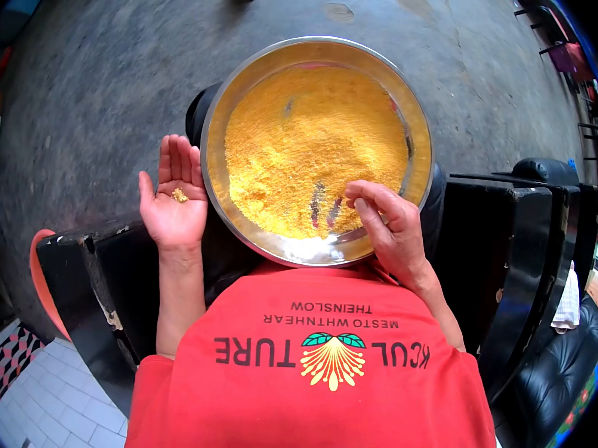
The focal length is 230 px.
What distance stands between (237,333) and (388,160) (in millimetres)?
275

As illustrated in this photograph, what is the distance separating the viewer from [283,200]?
30.3 cm

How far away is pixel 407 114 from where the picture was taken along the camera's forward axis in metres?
0.258

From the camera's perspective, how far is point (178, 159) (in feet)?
0.770

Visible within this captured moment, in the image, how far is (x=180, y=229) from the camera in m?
0.242

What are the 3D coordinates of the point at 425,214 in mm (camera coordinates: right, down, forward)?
(220, -17, 356)

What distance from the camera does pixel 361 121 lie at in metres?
0.272

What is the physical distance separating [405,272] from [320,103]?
0.733ft

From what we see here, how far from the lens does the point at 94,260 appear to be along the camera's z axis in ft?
0.690

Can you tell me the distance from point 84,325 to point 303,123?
2.115 meters

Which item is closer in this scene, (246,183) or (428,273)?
(428,273)

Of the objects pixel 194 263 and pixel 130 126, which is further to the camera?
pixel 130 126

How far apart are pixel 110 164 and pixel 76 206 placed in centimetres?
36.4

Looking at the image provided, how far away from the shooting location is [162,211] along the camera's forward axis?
239 millimetres

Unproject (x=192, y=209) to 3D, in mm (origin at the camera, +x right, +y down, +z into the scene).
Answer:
(-126, -18, 252)

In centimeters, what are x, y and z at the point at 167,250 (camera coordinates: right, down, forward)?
(-15.5, 3.2, 24.1)

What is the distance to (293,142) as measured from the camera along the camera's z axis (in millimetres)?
276

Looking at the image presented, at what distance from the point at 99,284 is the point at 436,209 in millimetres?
553

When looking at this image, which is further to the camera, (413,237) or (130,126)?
(130,126)

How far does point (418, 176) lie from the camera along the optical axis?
28.0 centimetres

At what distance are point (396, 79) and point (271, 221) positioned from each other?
0.254 metres
